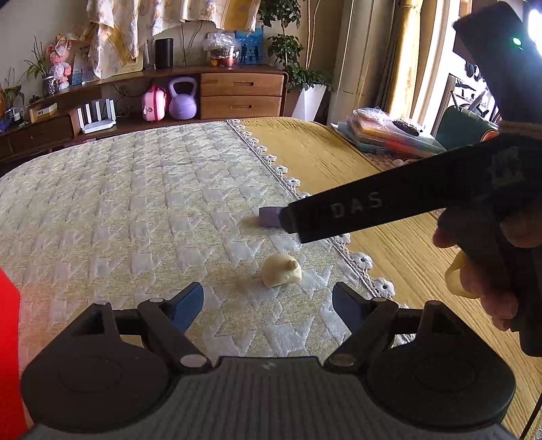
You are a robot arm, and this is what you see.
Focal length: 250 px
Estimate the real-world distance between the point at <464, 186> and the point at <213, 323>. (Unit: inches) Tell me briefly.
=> Somewhere around 6.6 inches.
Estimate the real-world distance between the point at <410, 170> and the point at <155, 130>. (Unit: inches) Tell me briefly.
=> Somewhere around 17.9 inches.
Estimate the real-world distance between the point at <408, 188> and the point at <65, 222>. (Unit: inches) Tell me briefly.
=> Somewhere around 12.5 inches.
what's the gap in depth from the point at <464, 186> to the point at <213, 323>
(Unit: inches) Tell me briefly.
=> 3.7 inches, approximately.
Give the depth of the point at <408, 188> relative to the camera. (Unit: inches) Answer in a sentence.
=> That's 3.4 inches.
